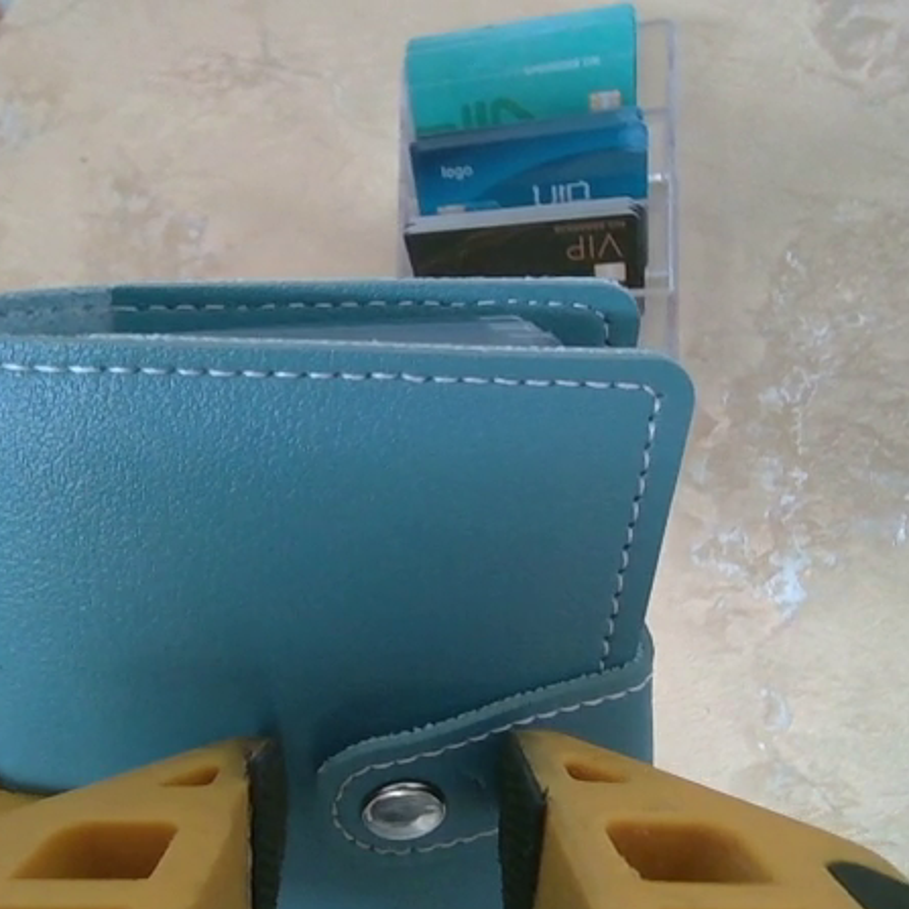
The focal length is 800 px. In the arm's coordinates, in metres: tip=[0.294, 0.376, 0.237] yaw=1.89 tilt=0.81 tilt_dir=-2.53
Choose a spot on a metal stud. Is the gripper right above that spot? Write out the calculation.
Metal stud: pixel (405, 812)
Where the gripper would land: (393, 772)
Error right in the image ≈ 0.001 m
Error up in the image ≈ -0.004 m
Image right, in the arm's axes = (cos(yaw), sin(yaw)) = (cos(1.89), sin(1.89)) = (-0.314, 0.949)
Image up, in the arm's axes = (-sin(yaw), cos(yaw)) = (-0.949, -0.314)
Move = error right × image right + error up × image up = 0.001 × (-0.314, 0.949) + (-0.004) × (-0.949, -0.314) = (0.003, 0.002) m
Goal = tip + move = (0.294, 0.376) + (0.003, 0.002) = (0.297, 0.378) m
Length of the move = √(0.003² + 0.002²) = 0.004 m
Lined up (within 0.02 m)? 0.004 < 0.02, so yes
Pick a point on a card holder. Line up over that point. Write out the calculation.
Card holder: pixel (291, 529)
Where the gripper would land: (393, 772)
Error right in the image ≈ -0.004 m
Error up in the image ≈ 0.023 m
Image right, in the arm's axes = (cos(yaw), sin(yaw)) = (cos(1.89), sin(1.89)) = (-0.314, 0.949)
Image up, in the arm's axes = (-sin(yaw), cos(yaw)) = (-0.949, -0.314)
Move = error right × image right + error up × image up = -0.004 × (-0.314, 0.949) + 0.023 × (-0.949, -0.314) = (-0.021, -0.011) m
Goal = tip + move = (0.294, 0.376) + (-0.021, -0.011) = (0.273, 0.365) m
Length of the move = √((-0.021)² + (-0.011)²) = 0.024 m
Lined up already (within 0.02 m)? 0.024 ≥ 0.02, so no
